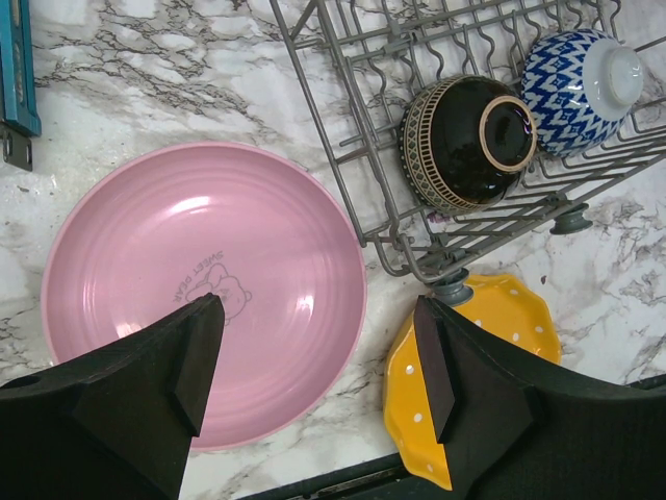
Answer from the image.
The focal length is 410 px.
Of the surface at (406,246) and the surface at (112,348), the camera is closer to the surface at (112,348).
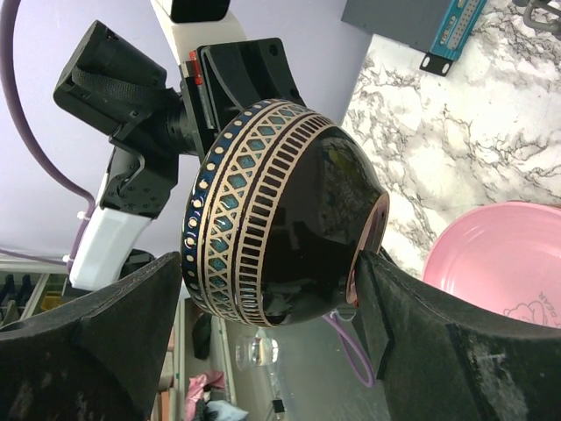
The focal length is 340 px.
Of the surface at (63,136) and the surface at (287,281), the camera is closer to the surface at (287,281).
